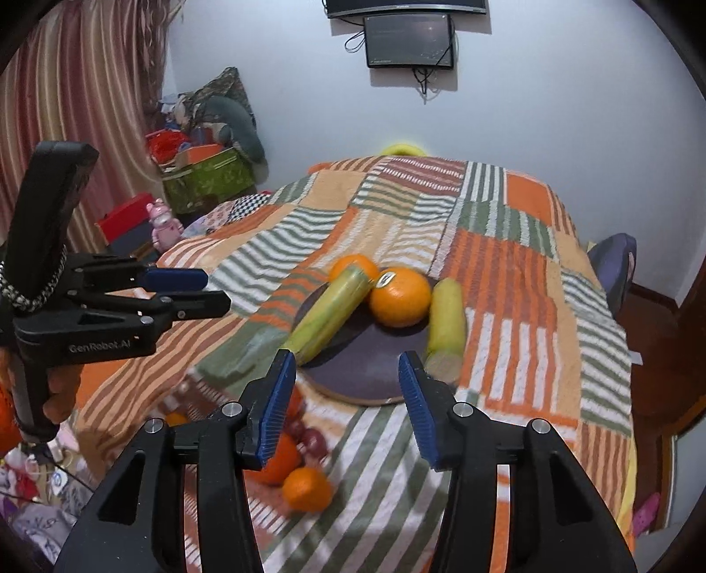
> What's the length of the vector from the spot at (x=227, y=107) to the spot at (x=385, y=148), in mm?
~961 mm
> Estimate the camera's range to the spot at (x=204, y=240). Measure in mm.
~451 mm
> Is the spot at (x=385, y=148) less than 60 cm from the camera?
No
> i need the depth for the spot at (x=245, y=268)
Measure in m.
~0.426 m
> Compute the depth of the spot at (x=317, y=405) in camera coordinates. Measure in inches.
~9.4 in
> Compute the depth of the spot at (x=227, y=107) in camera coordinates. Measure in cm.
~121.8 cm
